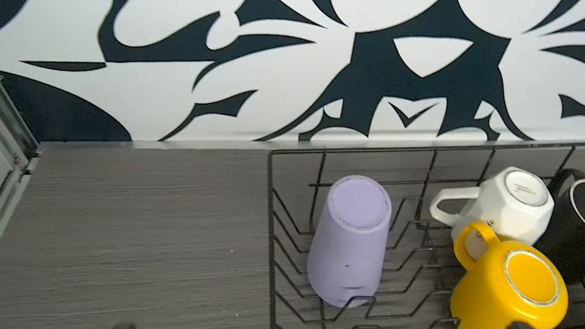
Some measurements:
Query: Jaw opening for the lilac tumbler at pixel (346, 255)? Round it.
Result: approx. 7 centimeters
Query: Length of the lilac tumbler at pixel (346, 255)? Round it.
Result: approx. 15 centimeters
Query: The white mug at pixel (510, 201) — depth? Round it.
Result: approx. 39 centimeters
